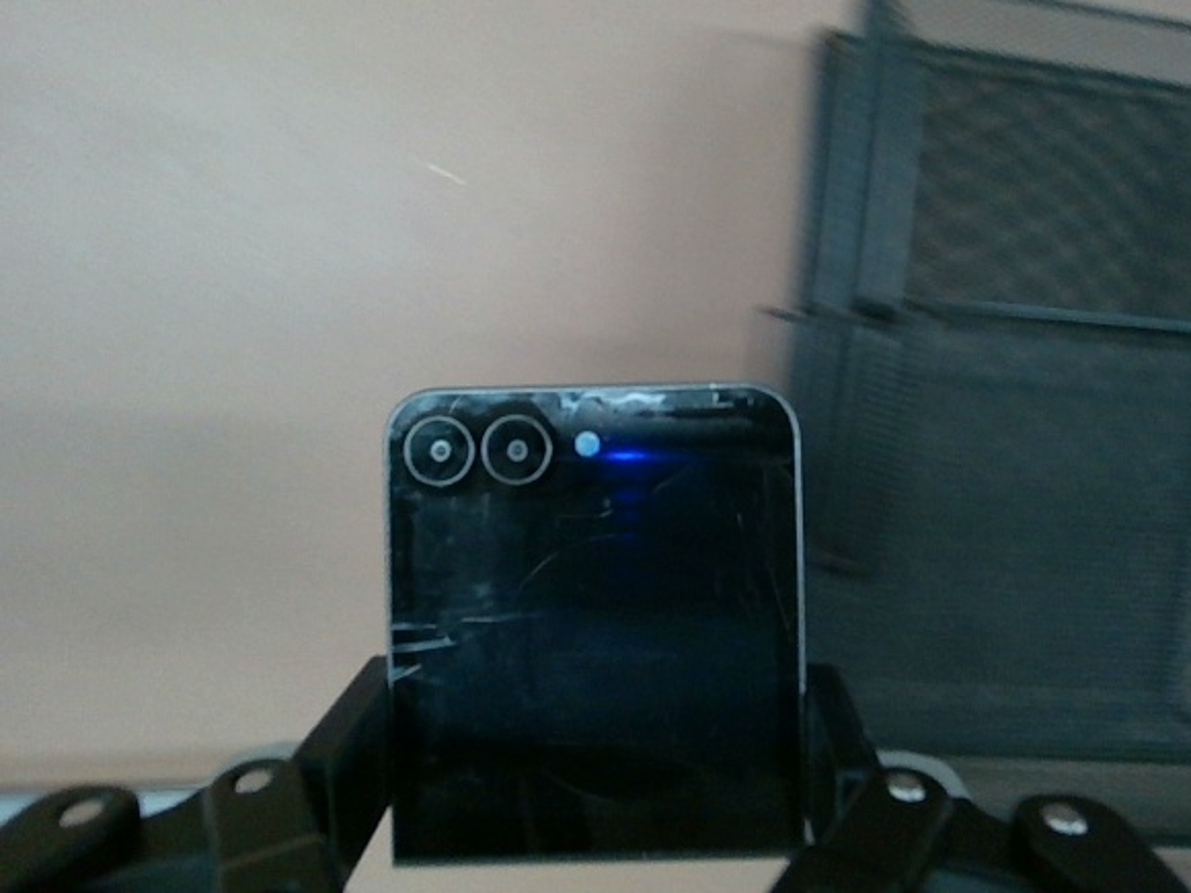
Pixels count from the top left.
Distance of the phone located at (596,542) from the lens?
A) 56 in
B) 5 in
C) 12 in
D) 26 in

B

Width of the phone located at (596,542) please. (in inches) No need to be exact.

3 in

